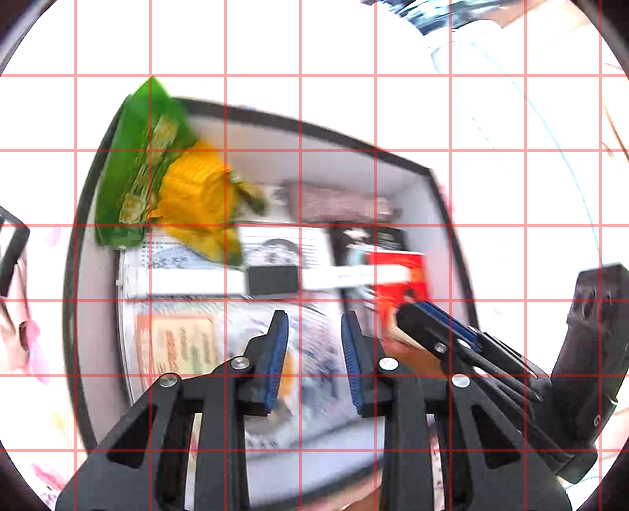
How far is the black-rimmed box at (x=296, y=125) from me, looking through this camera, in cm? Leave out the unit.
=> 15.6
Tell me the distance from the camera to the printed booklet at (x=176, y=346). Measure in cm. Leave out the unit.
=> 12.7
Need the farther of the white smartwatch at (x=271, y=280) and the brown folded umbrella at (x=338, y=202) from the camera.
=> brown folded umbrella
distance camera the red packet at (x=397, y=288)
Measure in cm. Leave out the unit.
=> 21.4
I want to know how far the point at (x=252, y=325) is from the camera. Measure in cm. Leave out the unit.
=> 15.7
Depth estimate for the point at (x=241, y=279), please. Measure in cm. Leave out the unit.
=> 16.0
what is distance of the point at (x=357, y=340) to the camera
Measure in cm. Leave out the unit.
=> 9.2
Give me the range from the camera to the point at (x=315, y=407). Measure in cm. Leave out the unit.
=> 15.7
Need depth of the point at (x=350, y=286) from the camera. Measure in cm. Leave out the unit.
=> 19.5
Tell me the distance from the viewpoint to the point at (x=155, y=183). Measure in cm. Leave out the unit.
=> 12.9
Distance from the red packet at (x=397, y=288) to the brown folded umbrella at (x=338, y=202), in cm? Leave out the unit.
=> 10.1
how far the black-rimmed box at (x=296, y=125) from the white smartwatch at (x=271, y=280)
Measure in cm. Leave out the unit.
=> 11.5
